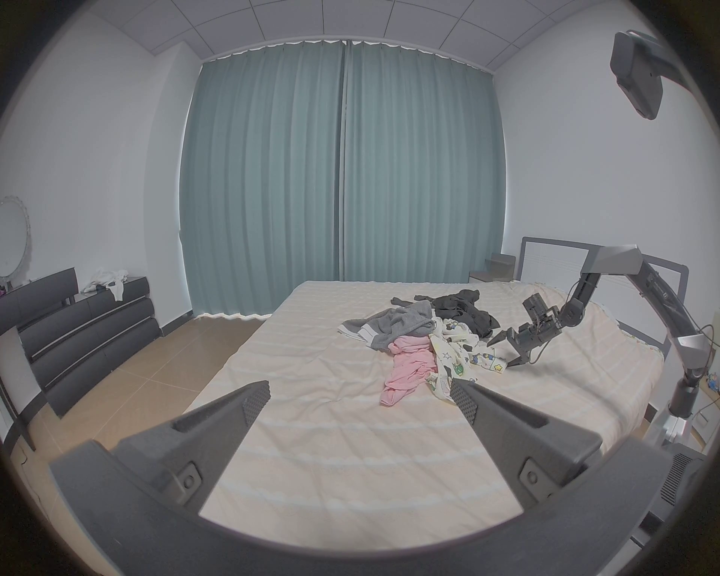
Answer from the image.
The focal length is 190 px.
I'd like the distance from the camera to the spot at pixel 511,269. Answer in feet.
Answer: 5.3
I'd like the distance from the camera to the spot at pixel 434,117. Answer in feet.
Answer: 4.6
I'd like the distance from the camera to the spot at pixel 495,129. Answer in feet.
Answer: 4.7
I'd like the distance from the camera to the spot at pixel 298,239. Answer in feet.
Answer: 5.3
